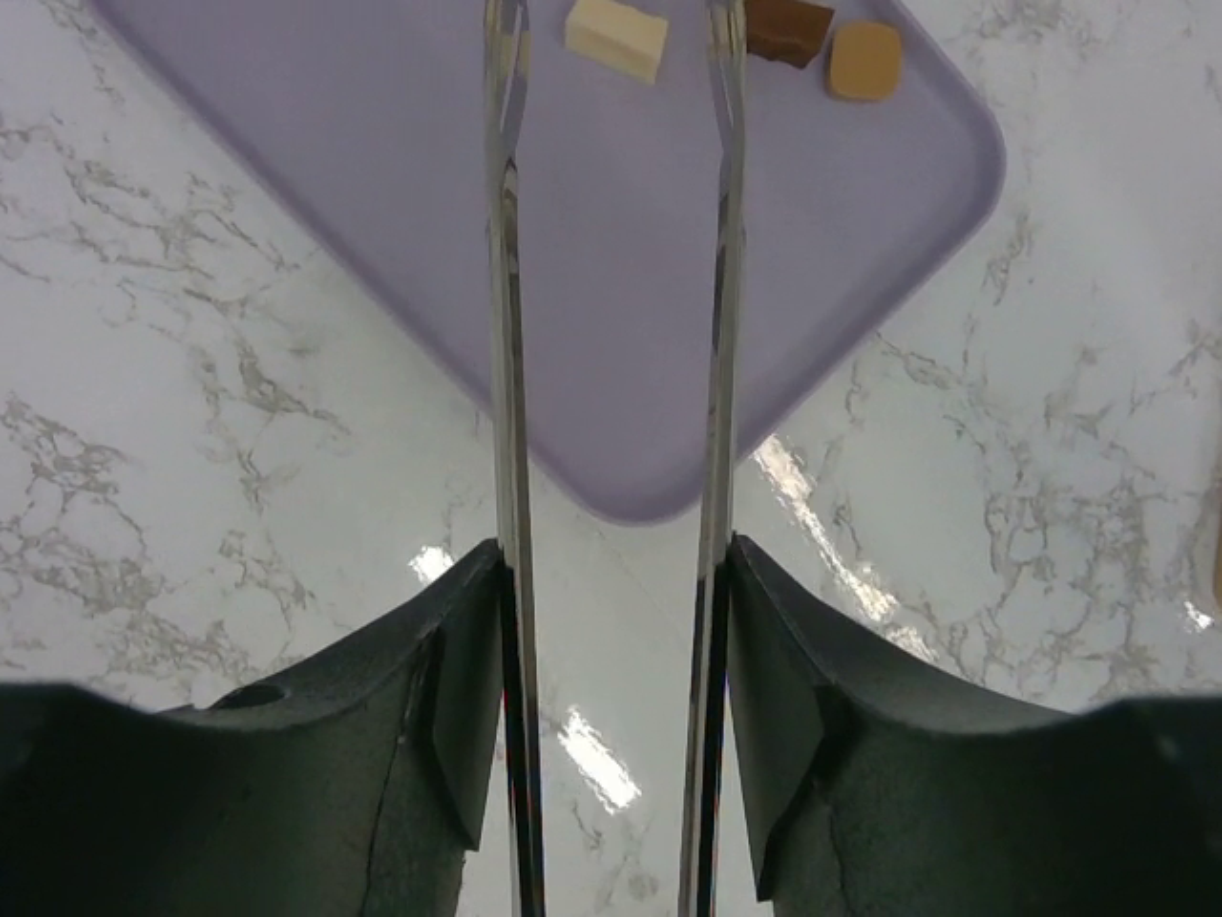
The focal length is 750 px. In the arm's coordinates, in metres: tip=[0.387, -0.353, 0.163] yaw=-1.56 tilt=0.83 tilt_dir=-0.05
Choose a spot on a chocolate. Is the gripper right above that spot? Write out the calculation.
Chocolate: at (787, 29)
Spot straight below the gripper: (596, 488)
Offset right in the image ≈ 0.071 m
Offset up in the image ≈ 0.169 m
Image right, in the arm's axes = (cos(yaw), sin(yaw)) = (cos(-1.56), sin(-1.56)) = (0.011, -1.000)
Image up, in the arm's axes = (-sin(yaw), cos(yaw)) = (1.000, 0.011)
Move = offset right * image right + offset up * image up = 0.071 * (0.011, -1.000) + 0.169 * (1.000, 0.011) = (0.170, -0.069) m
Goal = tip + move = (0.387, -0.353) + (0.170, -0.069) = (0.557, -0.422) m
Distance to move = sqrt(0.170^2 + (-0.069)^2) = 0.183 m
Lined up (within 0.02 m)? 0.183 >= 0.02, so no
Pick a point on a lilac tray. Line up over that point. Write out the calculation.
Lilac tray: at (350, 104)
Spot straight below the gripper: (596, 488)
Offset right in the image ≈ -0.091 m
Offset up in the image ≈ 0.147 m
Image right, in the arm's axes = (cos(yaw), sin(yaw)) = (cos(-1.56), sin(-1.56)) = (0.011, -1.000)
Image up, in the arm's axes = (-sin(yaw), cos(yaw)) = (1.000, 0.011)
Move = offset right * image right + offset up * image up = -0.091 * (0.011, -1.000) + 0.147 * (1.000, 0.011) = (0.146, 0.093) m
Goal = tip + move = (0.387, -0.353) + (0.146, 0.093) = (0.533, -0.260) m
Distance to move = sqrt(0.146^2 + 0.093^2) = 0.173 m
Lined up to begin with (within 0.02 m)? 0.173 >= 0.02, so no
